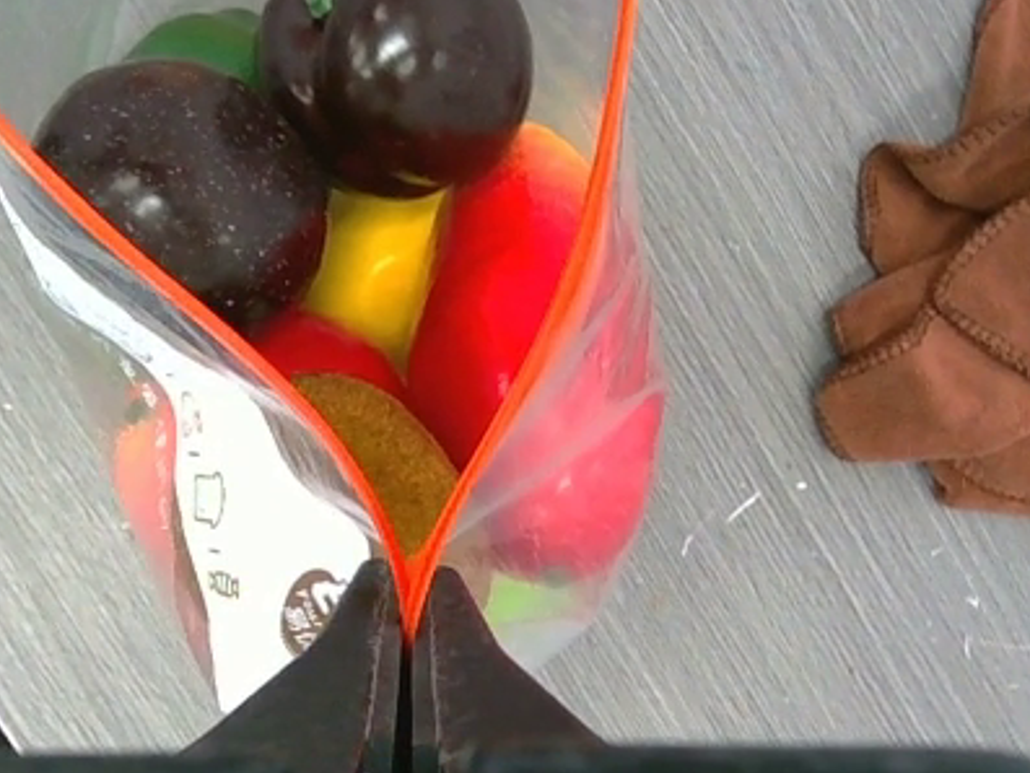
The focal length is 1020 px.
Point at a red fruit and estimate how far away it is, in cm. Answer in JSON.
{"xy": [299, 341], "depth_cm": 23.0}
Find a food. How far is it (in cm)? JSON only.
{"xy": [393, 42], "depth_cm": 21.6}
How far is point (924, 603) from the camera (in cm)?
39.6
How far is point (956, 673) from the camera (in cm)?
39.9
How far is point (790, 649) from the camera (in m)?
0.387
